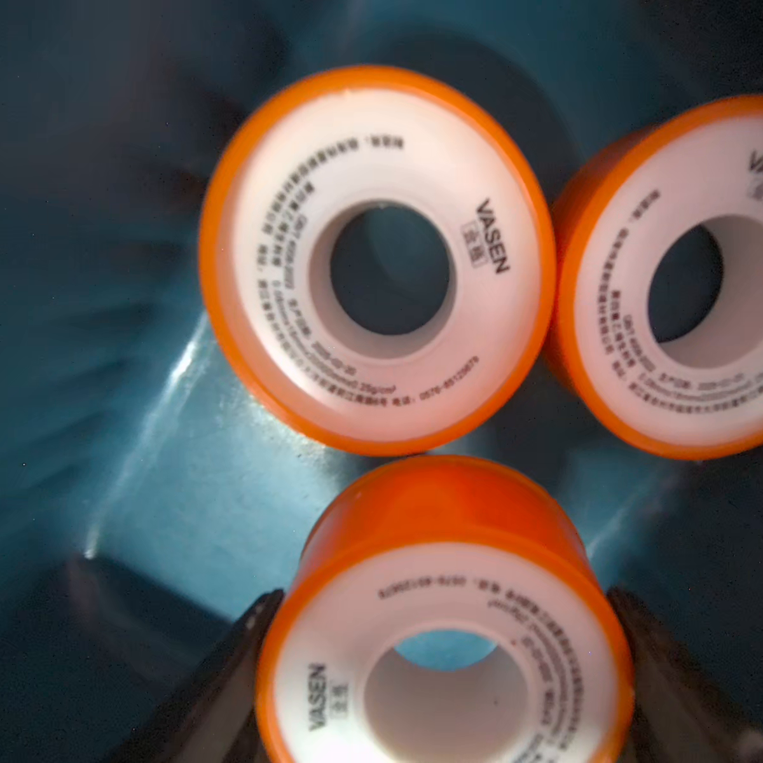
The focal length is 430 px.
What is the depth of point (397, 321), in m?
0.114
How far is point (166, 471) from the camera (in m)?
0.123
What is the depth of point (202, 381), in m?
0.116
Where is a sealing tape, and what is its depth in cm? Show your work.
Position in the image: (444, 544)
Opposite edges: (280, 609), (611, 609)
Size in the image = 611 - 280 = 331 px
True size: about 5.6 cm
Distance from the camera = focal length * true size / size in the image = 430 * 5.6 / 331 = 7.3 cm
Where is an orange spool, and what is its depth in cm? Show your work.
Position in the image: (368, 138)
Opposite edges: (199, 260), (554, 260)
Size in the image = 554 - 199 = 355 px
True size: about 7.0 cm
Distance from the camera = focal length * true size / size in the image = 430 * 7.0 / 355 = 8.5 cm
